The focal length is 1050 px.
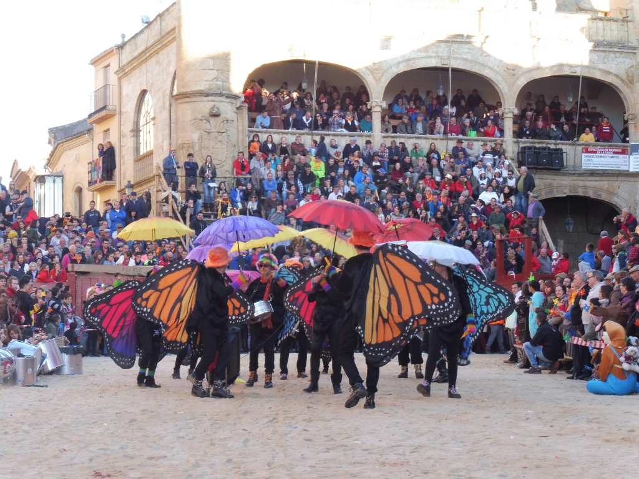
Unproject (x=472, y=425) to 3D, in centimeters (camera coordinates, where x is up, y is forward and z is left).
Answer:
(-185, 1046, -153)

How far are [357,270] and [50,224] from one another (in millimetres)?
16801

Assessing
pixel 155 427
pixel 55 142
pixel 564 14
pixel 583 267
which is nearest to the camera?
pixel 155 427

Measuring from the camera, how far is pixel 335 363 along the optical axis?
1304 cm

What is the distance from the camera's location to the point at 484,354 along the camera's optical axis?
21703mm

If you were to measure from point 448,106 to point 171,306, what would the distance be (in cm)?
2263

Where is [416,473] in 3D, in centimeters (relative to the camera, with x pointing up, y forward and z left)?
(-185, 828, -77)

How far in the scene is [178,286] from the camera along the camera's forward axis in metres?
12.5

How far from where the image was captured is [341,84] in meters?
35.8

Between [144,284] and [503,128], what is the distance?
2401 cm

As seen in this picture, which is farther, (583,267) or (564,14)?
(564,14)

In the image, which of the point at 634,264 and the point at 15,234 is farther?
the point at 15,234

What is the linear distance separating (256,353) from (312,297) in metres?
2.09

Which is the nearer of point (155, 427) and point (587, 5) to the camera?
point (155, 427)

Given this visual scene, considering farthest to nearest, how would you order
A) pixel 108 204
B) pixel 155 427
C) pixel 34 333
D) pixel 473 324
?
1. pixel 108 204
2. pixel 34 333
3. pixel 473 324
4. pixel 155 427

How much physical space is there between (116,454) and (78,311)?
14463 mm

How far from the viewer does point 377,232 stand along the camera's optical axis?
1193cm

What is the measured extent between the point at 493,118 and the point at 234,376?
23194mm

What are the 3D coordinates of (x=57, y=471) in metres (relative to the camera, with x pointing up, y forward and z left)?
(-1.87, 8.42, 2.11)

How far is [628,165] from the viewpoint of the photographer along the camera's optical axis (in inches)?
1378

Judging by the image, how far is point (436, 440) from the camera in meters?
9.61

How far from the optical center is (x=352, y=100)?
113 feet

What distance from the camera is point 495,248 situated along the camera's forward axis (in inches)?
984
